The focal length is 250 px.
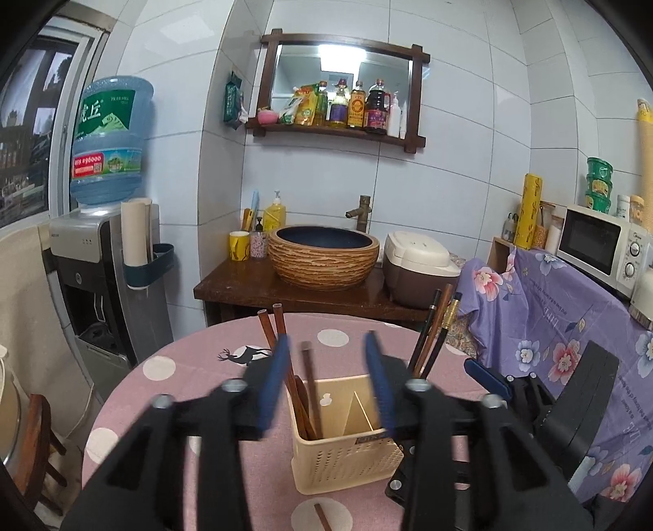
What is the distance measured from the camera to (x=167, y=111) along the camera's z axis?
21.95 inches

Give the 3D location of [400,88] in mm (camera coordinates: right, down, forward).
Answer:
(339, -849, 877)

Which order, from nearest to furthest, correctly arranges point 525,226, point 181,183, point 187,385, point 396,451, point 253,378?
point 253,378 < point 396,451 < point 187,385 < point 181,183 < point 525,226

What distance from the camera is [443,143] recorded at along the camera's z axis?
3.154ft

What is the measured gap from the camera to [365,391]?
247mm

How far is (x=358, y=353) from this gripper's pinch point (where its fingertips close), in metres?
0.41

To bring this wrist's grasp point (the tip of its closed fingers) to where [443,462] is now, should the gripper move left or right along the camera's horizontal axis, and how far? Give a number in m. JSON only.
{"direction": "right", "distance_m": 0.027}

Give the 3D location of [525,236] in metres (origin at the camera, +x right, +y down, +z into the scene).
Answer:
(0.929, -0.178, 0.887)

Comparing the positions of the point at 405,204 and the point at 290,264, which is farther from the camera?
the point at 405,204

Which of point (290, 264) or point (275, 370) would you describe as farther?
point (290, 264)

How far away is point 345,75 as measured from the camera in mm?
861

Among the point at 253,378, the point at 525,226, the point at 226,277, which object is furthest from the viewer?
the point at 525,226

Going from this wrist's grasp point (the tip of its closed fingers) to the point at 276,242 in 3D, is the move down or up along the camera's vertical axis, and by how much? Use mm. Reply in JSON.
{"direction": "up", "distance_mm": 135}

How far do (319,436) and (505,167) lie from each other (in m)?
1.42

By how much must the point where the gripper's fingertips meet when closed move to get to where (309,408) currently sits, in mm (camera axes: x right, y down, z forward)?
(-16, 91, 81)

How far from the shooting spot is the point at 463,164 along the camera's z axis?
39.06 inches

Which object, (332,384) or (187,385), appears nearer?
(332,384)

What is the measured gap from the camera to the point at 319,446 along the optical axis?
0.16 metres

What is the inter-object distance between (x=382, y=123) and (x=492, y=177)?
66.0cm

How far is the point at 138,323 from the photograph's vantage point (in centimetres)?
62.2

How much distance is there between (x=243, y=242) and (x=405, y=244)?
620 mm

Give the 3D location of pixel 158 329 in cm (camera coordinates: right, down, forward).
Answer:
(-61.5, 20.2, 74.9)

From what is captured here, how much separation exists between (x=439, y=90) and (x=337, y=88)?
0.50 meters

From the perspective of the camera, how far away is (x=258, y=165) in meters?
1.01

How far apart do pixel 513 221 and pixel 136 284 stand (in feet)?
5.17

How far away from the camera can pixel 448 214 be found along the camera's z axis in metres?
1.09

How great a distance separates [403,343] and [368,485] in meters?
0.36
